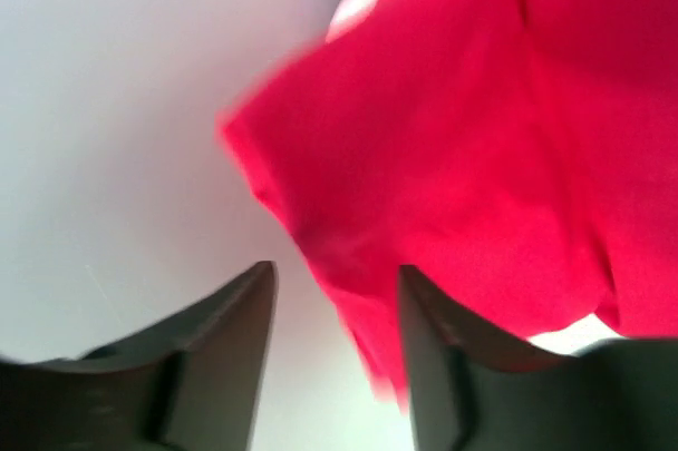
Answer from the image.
- tool tip to the crimson cloth located at [504, 134], distance please
[cm]
- About 8.3 centimetres.
